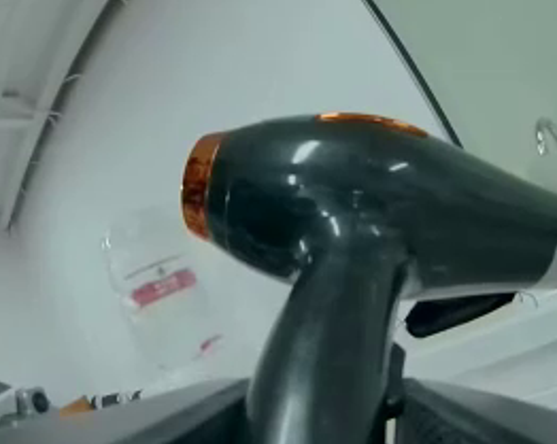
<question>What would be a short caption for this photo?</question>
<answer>Dark hair dryer with copper-orange trim</answer>
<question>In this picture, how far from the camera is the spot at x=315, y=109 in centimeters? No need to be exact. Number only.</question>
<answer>102</answer>
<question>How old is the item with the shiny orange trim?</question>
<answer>Can't tell from the photo.</answer>
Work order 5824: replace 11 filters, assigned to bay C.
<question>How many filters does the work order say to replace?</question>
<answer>The work order says to replace 11 filters.</answer>
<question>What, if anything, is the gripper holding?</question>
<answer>It appears to be holding a hair dryer by its handle.</answer>
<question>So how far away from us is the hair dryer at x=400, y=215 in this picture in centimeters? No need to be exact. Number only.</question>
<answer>11</answer>
